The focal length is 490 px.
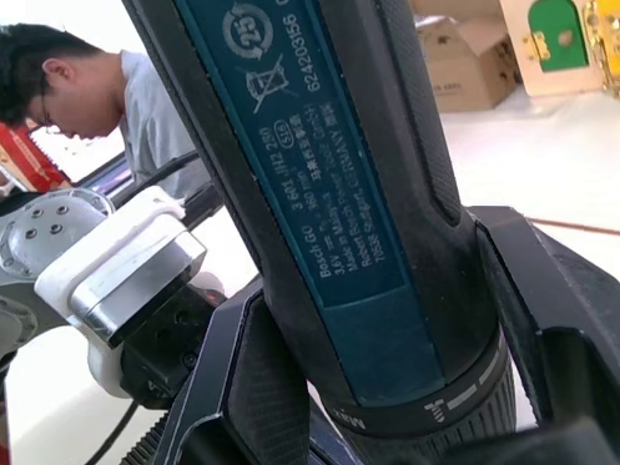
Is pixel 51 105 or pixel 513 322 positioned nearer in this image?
pixel 513 322

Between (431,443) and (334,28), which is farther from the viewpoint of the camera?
(431,443)

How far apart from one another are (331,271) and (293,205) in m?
0.01

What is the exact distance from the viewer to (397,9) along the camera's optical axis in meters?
0.06

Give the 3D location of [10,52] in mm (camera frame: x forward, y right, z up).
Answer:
(916, -538, 324)

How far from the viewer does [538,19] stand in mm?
386

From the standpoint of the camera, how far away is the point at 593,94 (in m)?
0.40

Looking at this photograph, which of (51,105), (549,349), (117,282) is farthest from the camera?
(51,105)

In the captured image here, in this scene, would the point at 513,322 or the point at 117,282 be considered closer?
the point at 513,322

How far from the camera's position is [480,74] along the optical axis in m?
0.45

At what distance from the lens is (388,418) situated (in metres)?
0.08

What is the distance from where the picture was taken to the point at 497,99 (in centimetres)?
46.1

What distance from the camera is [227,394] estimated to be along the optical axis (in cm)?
6.3

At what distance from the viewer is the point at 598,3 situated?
0.34 m

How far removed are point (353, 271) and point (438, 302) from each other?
0.55 inches

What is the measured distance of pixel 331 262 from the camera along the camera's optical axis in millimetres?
66

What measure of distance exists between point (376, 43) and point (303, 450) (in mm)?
58

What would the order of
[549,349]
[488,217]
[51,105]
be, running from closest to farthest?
[549,349], [488,217], [51,105]

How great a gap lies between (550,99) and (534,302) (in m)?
0.44

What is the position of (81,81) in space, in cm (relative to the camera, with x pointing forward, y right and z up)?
(93.6, -42.2, 28.0)

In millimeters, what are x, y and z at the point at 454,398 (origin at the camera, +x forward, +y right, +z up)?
(76, 23, -26)

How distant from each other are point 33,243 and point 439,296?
0.21m

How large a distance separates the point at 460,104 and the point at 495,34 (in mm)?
75
